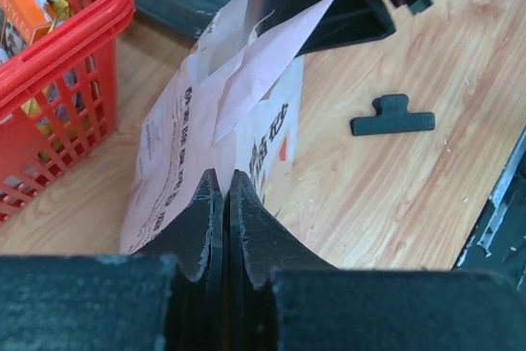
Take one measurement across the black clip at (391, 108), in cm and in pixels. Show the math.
True size: about 4.3 cm
Opposite edges: (390, 95), (393, 132)
Size in pixels = sqrt((393 - 390)^2 + (132 - 95)^2) = 37 px
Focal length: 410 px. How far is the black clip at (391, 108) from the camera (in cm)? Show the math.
Distance = focal length * true size / size in pixels = 410 * 4.3 / 37 = 47.6 cm
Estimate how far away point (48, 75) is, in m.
0.217
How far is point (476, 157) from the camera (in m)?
0.480
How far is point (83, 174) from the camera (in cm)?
42.8
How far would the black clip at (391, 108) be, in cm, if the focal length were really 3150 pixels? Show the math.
Distance = focal length * true size / size in pixels = 3150 * 4.3 / 37 = 366.1 cm
